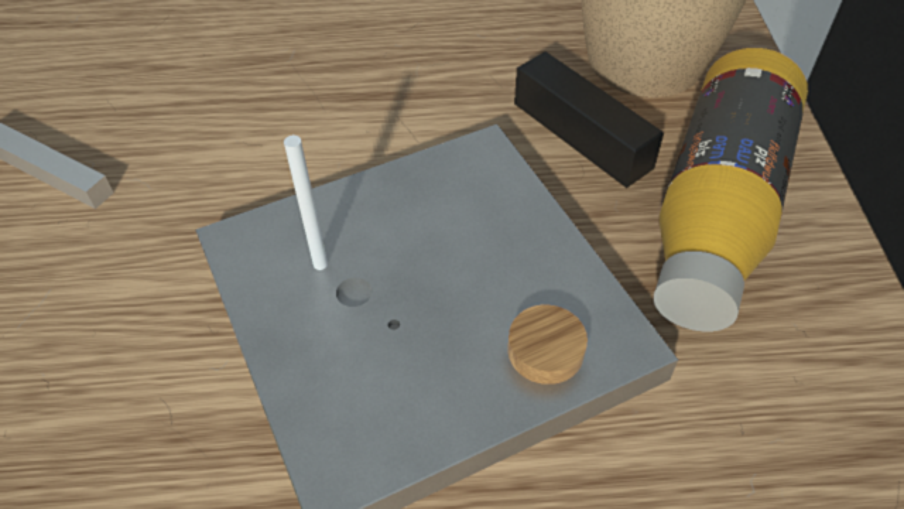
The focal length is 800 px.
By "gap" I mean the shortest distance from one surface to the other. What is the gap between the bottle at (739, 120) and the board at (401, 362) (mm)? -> 6 mm
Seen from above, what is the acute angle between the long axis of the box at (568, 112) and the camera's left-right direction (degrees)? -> 50 deg
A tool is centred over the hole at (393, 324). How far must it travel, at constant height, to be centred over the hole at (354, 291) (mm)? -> 22 mm
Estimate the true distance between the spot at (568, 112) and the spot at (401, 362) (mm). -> 145 mm
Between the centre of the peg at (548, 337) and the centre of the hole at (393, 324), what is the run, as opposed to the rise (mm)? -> 56 mm
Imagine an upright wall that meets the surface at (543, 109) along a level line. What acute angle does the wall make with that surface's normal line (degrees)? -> 90 deg
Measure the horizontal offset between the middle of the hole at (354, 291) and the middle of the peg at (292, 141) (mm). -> 19 mm
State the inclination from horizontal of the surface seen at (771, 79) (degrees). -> 11 deg
